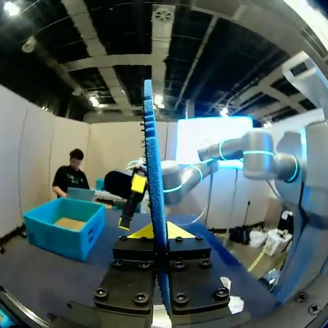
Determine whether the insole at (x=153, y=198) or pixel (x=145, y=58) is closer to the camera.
insole at (x=153, y=198)
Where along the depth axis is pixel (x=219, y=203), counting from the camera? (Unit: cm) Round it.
230
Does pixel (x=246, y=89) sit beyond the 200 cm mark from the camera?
yes
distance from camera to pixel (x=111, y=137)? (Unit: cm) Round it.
256
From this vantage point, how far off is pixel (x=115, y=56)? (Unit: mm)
2880
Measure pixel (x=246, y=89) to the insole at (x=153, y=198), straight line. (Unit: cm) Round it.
522
